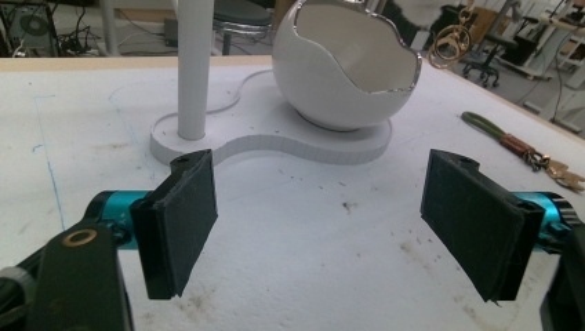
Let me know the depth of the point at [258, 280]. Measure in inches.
6.6 in
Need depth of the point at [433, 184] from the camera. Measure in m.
0.105 m
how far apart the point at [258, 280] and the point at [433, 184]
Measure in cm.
10.9 cm
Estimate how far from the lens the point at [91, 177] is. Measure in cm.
19.4 cm
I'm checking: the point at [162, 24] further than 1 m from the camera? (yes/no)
yes
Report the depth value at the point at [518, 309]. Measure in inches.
7.7 in
